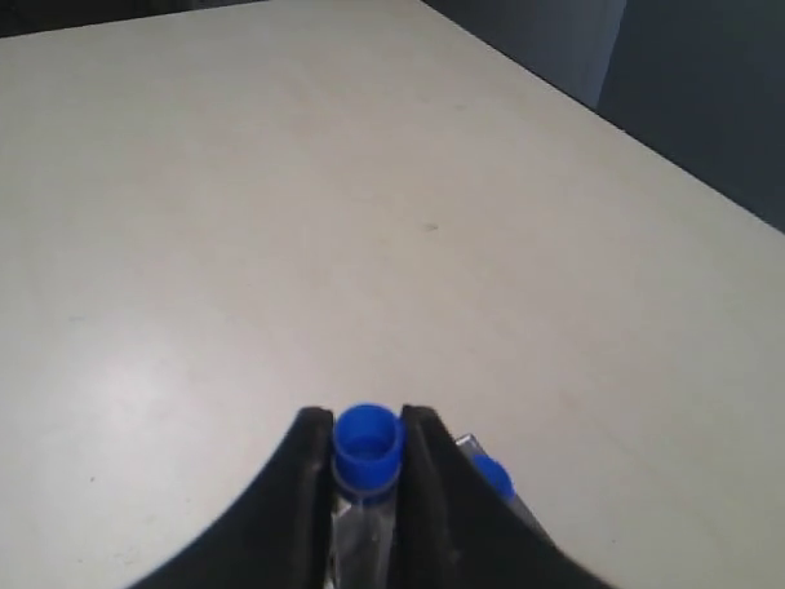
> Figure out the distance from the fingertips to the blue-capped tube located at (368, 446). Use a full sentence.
Distance from the claw tips to the blue-capped tube located at (368, 446) is estimated at 1.4 centimetres.
